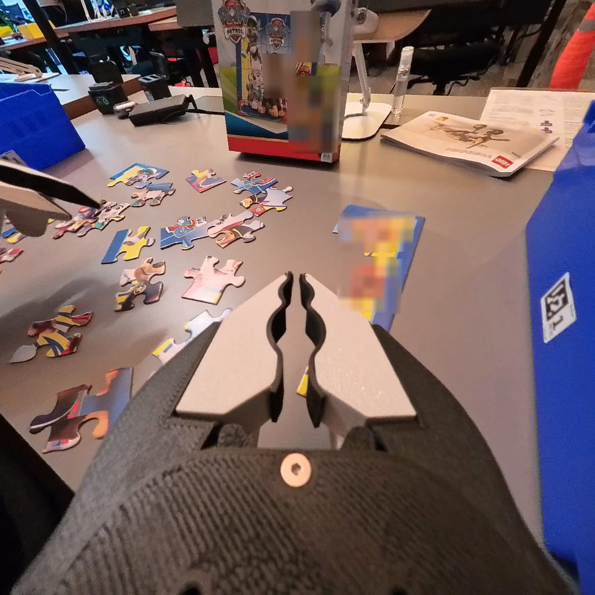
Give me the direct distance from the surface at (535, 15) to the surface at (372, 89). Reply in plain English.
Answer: The surface at (372, 89) lies at a distance from the surface at (535, 15) of about 184.0 cm.
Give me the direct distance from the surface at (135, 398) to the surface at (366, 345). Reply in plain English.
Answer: The surface at (366, 345) lies at a distance from the surface at (135, 398) of about 7.0 cm.
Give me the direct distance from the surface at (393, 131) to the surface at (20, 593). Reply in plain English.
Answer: The surface at (20, 593) lies at a distance from the surface at (393, 131) of about 52.4 cm.
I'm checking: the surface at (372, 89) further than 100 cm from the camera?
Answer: Yes
